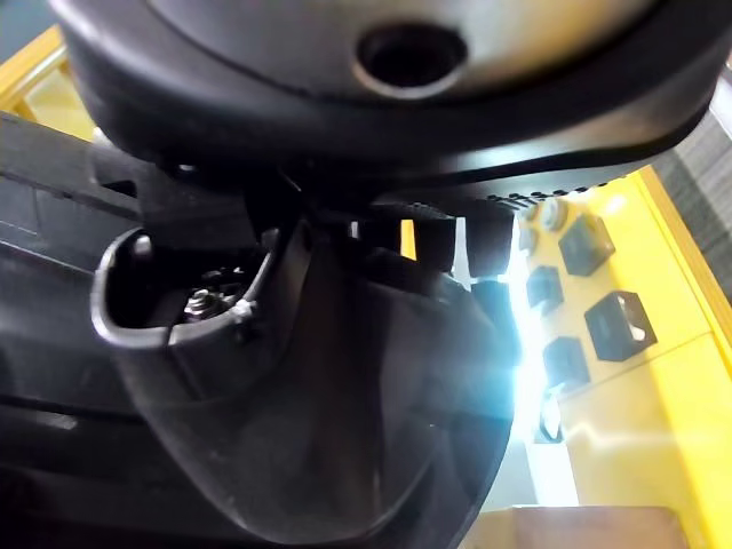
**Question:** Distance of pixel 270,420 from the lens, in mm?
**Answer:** 67 millimetres.

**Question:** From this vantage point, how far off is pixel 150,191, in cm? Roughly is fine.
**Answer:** 6 centimetres.

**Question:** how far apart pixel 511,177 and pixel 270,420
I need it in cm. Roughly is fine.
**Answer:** 6 centimetres.

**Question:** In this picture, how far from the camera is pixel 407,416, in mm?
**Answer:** 94 millimetres.

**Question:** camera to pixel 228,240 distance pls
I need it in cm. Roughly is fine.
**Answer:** 6 centimetres.

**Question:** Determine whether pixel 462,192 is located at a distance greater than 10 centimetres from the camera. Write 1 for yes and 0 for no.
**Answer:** 0

